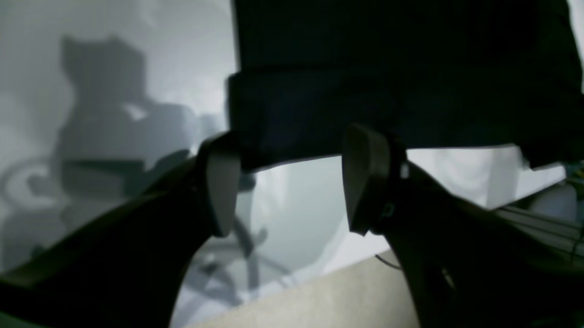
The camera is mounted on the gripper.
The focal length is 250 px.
Query: depth from camera for the t-shirt at (x=388, y=68)
Write numbers in words.
Result: Twenty-six centimetres
Query: How far back from the lens is point (x=264, y=109)? Write numbers in words.
Result: Twenty-one centimetres
Query: Length of the straight line joining point (x=508, y=192) and point (x=220, y=76)? Write numbers in words.
Result: Forty-seven centimetres
Query: Point (x=508, y=192) is how far from the camera? Write numbers in words.
Result: Forty centimetres
